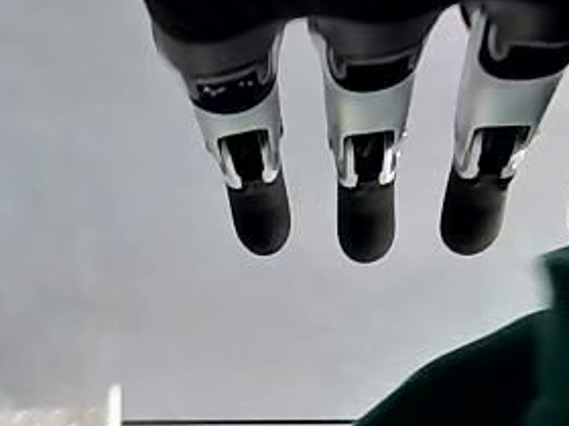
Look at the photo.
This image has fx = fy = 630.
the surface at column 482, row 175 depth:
18.1 cm
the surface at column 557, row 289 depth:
10.4 cm
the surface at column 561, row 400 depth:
9.4 cm
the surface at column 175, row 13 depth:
7.2 cm
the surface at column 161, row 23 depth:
7.8 cm
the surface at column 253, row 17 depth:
7.1 cm
